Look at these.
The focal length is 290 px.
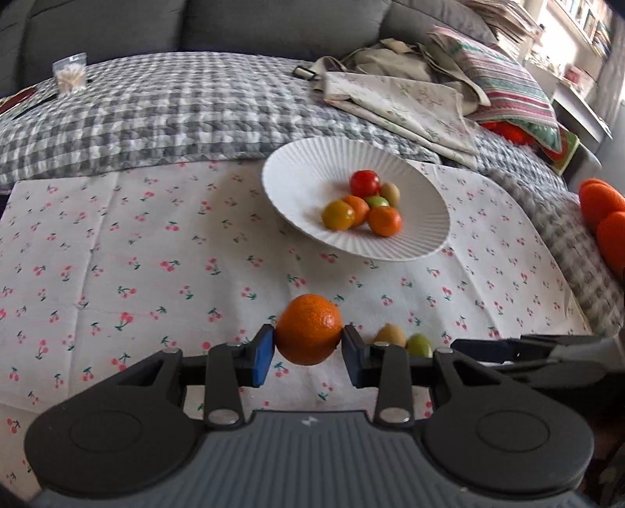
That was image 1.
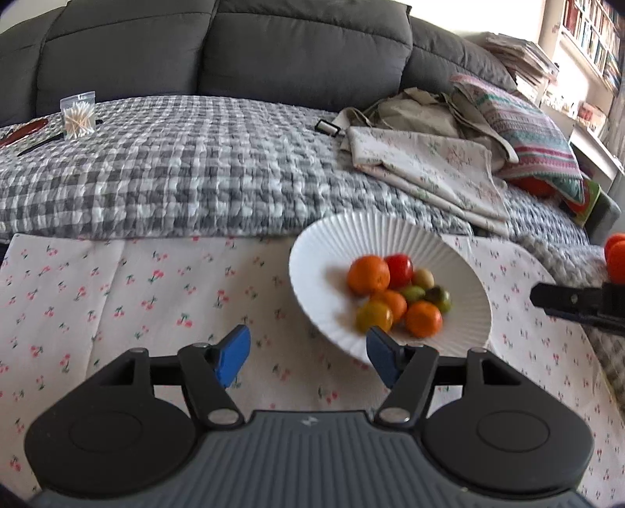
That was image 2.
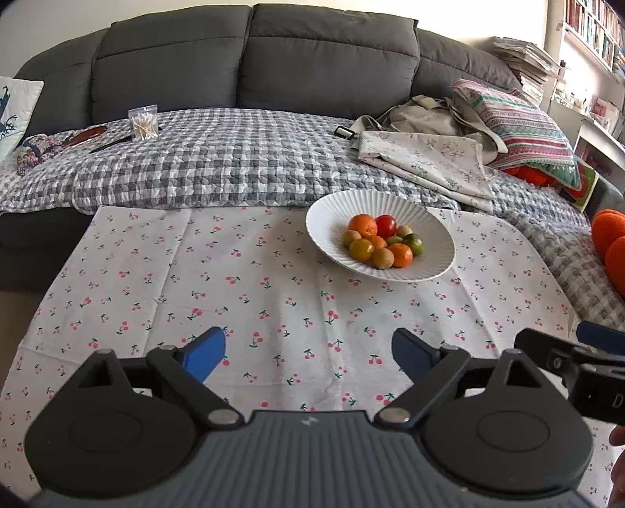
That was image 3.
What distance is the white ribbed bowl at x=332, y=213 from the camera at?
17.2 inches
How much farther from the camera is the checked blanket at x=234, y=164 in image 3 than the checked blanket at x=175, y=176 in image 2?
6.3 inches
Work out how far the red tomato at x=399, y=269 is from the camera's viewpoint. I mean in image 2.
11.6 inches
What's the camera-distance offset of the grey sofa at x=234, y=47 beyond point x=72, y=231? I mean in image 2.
13.4 inches
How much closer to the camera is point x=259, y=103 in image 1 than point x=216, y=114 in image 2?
6.1 inches
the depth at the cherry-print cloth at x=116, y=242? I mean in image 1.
9.7 inches
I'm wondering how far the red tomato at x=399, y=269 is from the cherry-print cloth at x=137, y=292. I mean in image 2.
10.5 inches
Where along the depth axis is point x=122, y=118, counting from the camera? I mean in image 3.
30.3 inches
